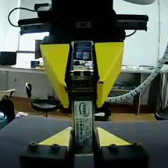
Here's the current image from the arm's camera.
The photo places the module at (81,110) at a depth of 0.10 meters.
The camera is separated from point (116,93) by 2.62 meters.
Looking through the camera, point (167,89) is about 2.31 meters away.
The segment joining the module at (81,110) and point (116,93) has a length of 2.58 meters.
Comparing point (137,40) with point (128,137), the object at greater depth is point (137,40).
